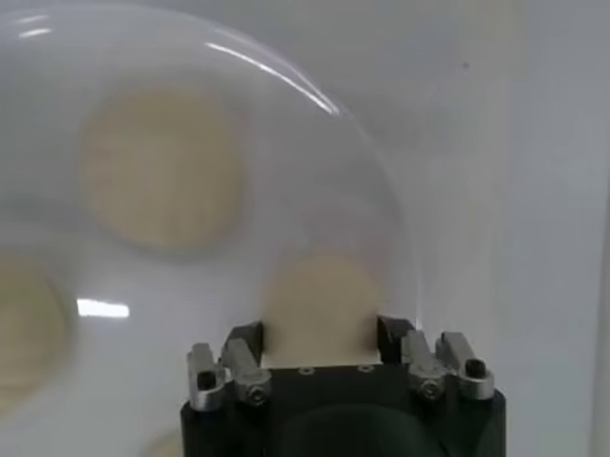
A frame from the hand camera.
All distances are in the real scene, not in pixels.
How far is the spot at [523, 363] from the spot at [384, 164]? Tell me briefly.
About 18.7 centimetres, straight-line.
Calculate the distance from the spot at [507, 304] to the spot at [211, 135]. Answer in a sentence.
They're about 24.0 centimetres apart.
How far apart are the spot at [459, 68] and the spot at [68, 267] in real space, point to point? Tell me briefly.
Approximately 27.4 centimetres.
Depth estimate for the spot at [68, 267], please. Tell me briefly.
Depth: 21.0 centimetres.
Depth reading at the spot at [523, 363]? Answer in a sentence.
It's 30.6 centimetres away.
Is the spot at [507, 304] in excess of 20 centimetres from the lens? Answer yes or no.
Yes
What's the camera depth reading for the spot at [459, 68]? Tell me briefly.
Estimated at 28.5 centimetres.
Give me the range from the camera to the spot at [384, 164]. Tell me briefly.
26.4 centimetres or so.
